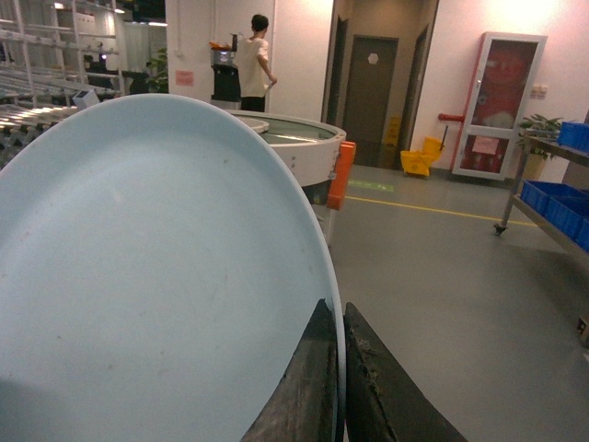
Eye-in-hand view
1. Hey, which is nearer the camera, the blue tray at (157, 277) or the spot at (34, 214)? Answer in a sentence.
Comparing how far the blue tray at (157, 277) and the spot at (34, 214) are from the camera, the nearer is the blue tray at (157, 277).
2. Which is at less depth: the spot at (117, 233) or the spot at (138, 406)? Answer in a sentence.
Out of the spot at (117, 233) and the spot at (138, 406), closest to the camera is the spot at (138, 406).
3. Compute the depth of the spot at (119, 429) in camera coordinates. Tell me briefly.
The depth of the spot at (119, 429) is 5 inches.
